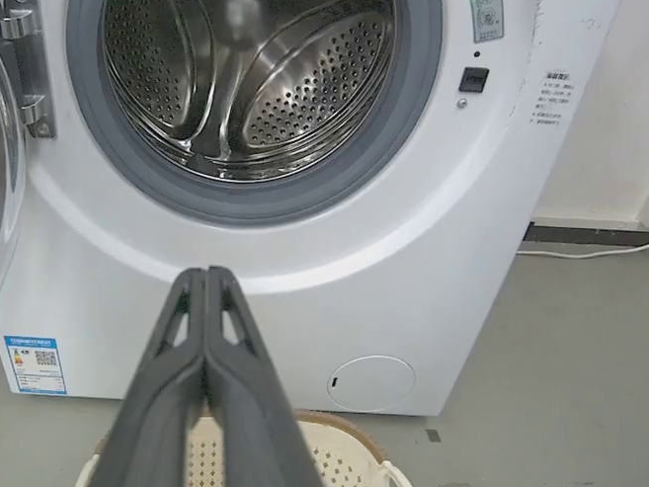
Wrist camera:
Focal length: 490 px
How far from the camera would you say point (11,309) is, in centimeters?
51.9 centimeters.
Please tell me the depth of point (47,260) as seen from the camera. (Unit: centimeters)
49.1 centimeters.
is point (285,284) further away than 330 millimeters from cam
Yes.
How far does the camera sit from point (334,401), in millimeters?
678 millimeters.
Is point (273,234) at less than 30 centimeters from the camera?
No.
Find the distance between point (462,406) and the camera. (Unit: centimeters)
78.7 centimeters.
